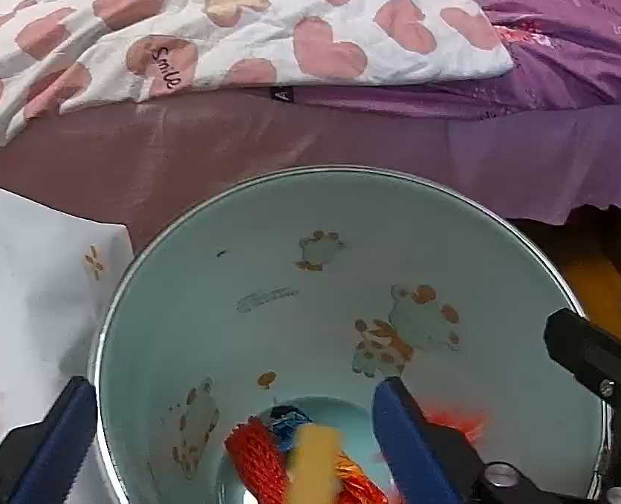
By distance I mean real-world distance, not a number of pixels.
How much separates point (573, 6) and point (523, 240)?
2.807 ft

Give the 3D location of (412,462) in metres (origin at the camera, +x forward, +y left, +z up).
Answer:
(0.089, -0.023, -0.044)

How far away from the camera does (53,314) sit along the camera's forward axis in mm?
168

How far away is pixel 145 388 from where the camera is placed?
20.0 cm

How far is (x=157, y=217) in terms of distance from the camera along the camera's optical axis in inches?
27.77

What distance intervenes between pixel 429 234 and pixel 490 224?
39mm

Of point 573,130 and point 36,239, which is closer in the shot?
point 36,239

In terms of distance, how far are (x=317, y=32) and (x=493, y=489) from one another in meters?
0.676

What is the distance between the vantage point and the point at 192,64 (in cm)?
59.4

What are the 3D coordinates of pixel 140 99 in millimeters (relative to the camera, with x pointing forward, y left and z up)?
(584, 230, 217)

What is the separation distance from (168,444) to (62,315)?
107 mm

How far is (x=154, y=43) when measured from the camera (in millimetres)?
582

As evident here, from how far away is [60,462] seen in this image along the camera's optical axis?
77mm

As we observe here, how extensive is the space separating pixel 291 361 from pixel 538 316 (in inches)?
7.73

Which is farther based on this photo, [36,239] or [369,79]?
[369,79]

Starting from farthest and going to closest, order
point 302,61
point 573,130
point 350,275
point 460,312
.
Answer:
point 573,130 > point 302,61 > point 350,275 > point 460,312

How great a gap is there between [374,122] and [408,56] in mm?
118

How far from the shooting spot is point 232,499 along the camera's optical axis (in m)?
0.320

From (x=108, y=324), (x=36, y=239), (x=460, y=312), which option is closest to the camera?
(x=108, y=324)

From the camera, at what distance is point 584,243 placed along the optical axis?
1.120 metres

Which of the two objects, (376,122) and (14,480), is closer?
(14,480)

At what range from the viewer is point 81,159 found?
609 millimetres

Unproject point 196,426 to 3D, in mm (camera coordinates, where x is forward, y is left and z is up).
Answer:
(285, 74, -117)
